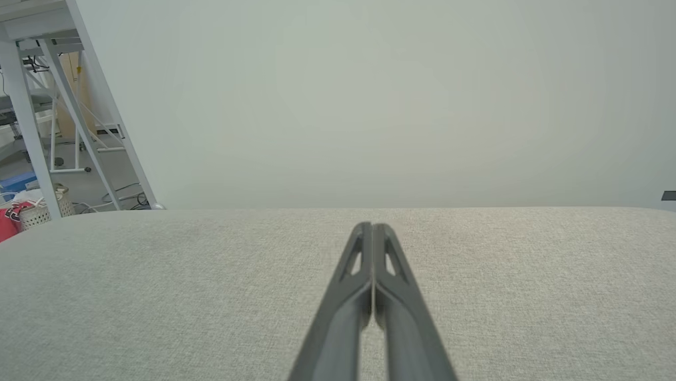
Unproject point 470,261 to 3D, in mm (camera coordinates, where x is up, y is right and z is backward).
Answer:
(-73, 135, -322)

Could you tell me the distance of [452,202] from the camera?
0.658 meters

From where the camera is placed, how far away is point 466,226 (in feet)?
1.297

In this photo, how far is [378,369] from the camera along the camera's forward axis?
228 mm

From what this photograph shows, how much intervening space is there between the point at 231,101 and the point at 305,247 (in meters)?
0.436

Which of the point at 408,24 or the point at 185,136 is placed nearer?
the point at 408,24

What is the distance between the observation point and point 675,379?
0.189 metres

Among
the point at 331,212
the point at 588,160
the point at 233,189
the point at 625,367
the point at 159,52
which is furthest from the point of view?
the point at 233,189

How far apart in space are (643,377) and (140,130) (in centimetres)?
94.1

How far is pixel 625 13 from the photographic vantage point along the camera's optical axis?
446 mm

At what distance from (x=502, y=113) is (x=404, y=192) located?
0.780 ft

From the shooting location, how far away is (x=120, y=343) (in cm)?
28.6

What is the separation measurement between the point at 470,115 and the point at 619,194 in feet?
1.052

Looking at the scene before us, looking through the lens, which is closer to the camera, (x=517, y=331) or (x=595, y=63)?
(x=517, y=331)

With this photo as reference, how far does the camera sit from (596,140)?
1.749 ft

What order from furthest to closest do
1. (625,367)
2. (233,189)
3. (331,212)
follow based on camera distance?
(233,189)
(331,212)
(625,367)

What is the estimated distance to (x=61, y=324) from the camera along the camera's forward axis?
1.050 feet

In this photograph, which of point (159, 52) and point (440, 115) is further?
point (159, 52)

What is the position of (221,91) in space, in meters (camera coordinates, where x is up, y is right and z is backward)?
(0.201, -0.238, -0.690)

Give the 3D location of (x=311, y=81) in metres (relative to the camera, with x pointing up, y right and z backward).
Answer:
(0.205, -0.048, -0.625)

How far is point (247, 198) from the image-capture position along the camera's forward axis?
0.800 meters

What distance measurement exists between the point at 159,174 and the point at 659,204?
1.090 metres

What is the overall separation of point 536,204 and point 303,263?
0.501 metres
